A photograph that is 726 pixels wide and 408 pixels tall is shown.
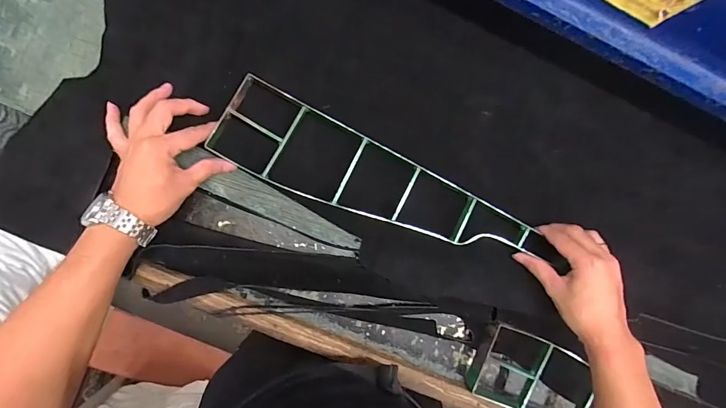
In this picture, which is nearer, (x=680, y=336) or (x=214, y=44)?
(x=214, y=44)

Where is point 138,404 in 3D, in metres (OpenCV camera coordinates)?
(-0.761, 0.677, 1.251)

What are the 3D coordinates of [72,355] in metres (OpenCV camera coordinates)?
(-0.258, 0.134, 0.328)

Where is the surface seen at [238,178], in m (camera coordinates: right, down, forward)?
(-0.155, -0.031, 0.462)

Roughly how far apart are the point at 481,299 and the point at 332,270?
0.202 meters

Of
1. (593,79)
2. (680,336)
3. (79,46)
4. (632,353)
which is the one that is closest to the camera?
(632,353)

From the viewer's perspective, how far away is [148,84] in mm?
444

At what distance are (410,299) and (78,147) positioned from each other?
1.485 ft

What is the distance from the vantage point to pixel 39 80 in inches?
16.88

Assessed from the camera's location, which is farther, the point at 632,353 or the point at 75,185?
the point at 75,185

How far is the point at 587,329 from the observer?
41.8 centimetres

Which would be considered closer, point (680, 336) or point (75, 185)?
point (75, 185)

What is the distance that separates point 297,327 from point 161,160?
0.845 ft

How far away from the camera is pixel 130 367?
138.1cm

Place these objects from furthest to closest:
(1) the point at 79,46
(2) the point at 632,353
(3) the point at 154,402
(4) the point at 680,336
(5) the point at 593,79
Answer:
(3) the point at 154,402 > (4) the point at 680,336 > (5) the point at 593,79 > (1) the point at 79,46 > (2) the point at 632,353

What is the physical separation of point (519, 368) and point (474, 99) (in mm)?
376

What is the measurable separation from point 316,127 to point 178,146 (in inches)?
6.41

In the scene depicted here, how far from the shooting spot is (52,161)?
1.452 ft

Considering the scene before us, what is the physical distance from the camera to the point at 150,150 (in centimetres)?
38.6

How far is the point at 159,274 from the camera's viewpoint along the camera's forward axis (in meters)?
0.456

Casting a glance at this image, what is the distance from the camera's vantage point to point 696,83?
0.419 metres

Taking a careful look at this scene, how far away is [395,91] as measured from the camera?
0.490 metres

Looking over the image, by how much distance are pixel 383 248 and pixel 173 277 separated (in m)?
0.267
